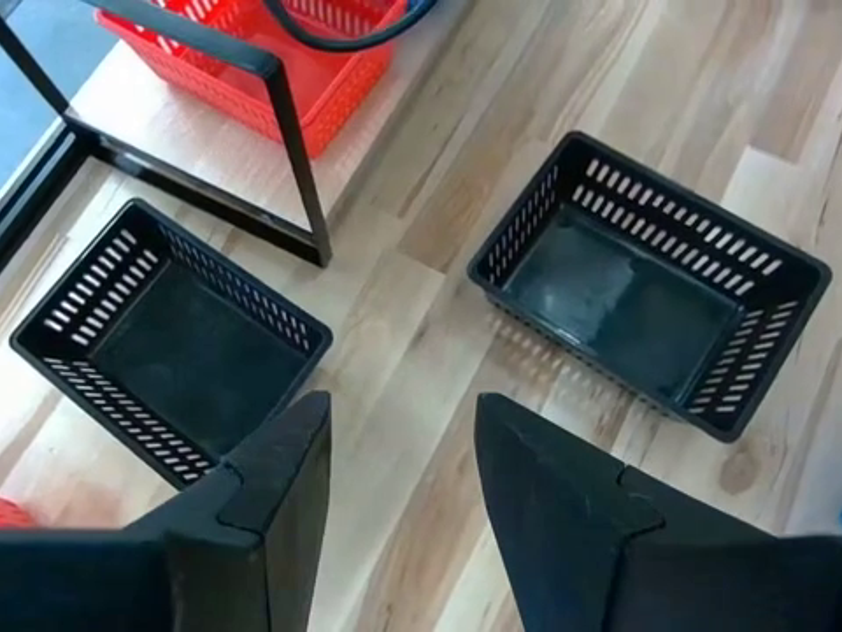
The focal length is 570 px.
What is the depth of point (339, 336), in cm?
36.7
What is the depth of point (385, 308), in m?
0.370
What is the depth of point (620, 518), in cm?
6.1
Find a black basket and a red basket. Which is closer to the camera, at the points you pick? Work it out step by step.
Black basket: at (616, 262), depth ≈ 36.4 cm
Red basket: at (235, 88), depth ≈ 30.3 cm
Compare the depths: 30.3 < 36.4
Closer: red basket
